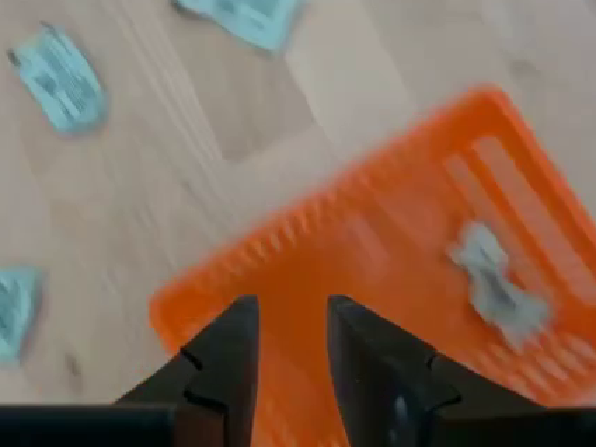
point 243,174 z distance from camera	225 mm.
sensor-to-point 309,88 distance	227 mm.
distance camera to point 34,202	220 mm.
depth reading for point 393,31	230 mm.
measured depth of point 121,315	219 mm.
